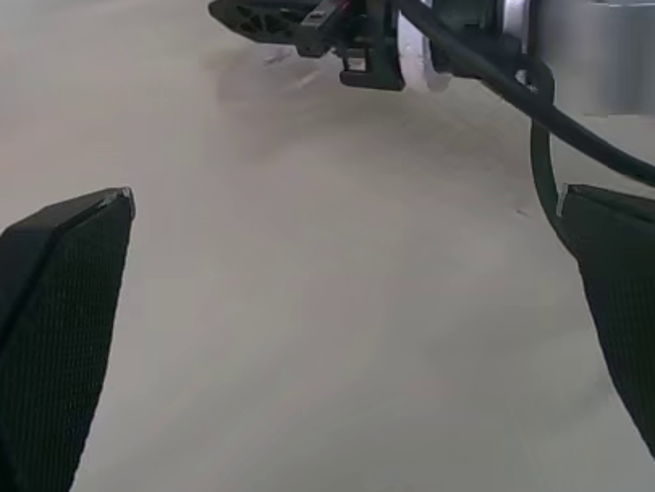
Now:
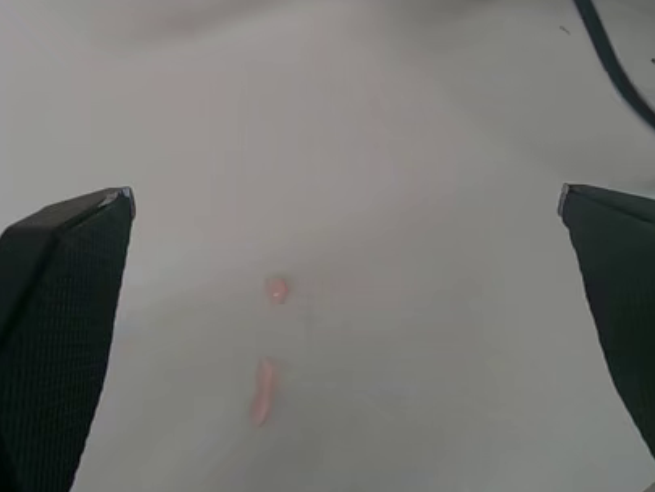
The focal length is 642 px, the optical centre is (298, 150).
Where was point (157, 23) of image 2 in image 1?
hidden
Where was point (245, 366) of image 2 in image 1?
out of view
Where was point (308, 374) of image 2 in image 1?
out of view
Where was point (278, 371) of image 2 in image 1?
out of view
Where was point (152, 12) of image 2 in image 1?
hidden
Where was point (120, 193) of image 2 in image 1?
on the gripper
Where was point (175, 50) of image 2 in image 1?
hidden
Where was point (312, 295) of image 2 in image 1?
out of view
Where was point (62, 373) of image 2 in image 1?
on the gripper
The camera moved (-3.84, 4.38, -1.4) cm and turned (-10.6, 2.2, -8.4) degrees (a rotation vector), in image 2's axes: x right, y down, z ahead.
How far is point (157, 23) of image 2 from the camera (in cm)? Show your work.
Same point in image 1: hidden, so can't triangulate
Depth by eye: about 24.7 cm
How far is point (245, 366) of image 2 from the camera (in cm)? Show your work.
Same point in image 1: out of view, so can't triangulate
Depth by eye: about 17.3 cm
